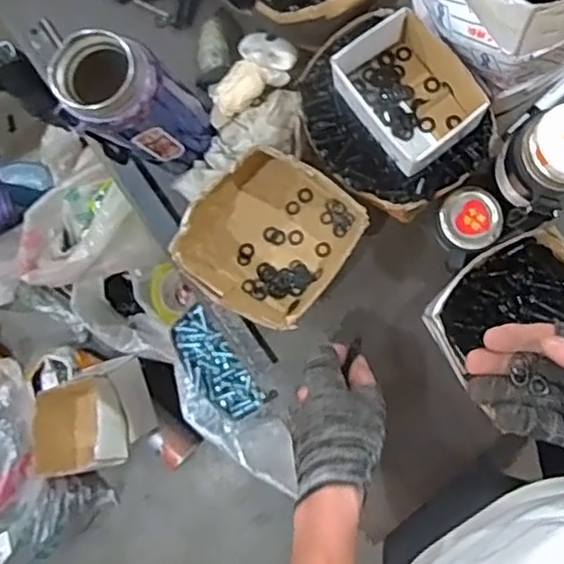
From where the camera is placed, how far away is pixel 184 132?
623mm

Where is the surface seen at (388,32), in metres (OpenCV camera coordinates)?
(0.093, -0.218, 0.519)

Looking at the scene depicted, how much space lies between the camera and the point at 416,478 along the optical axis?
66.8cm

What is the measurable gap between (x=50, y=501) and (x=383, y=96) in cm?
99.8

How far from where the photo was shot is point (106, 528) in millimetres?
1359

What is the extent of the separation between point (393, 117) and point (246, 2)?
0.206 m

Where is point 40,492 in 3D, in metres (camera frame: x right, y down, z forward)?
(-0.380, 0.326, 1.262)

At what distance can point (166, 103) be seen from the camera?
58.4 centimetres

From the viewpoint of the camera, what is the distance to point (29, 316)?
1.385m

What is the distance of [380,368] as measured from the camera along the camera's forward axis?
673 millimetres

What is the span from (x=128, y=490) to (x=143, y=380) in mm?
216

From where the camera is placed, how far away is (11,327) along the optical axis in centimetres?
139.5

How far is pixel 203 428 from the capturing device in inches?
41.01

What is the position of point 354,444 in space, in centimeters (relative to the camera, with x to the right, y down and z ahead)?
(6.3, 11.8, 52.7)

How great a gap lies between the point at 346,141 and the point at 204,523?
0.995 metres

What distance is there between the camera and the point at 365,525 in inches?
26.13
